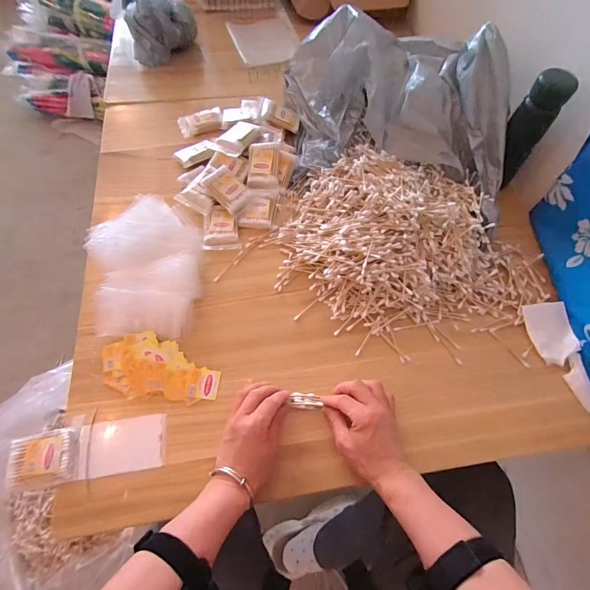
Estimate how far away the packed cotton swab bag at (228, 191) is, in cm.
57.6
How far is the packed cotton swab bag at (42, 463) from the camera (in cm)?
42.7
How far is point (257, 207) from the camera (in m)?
0.574
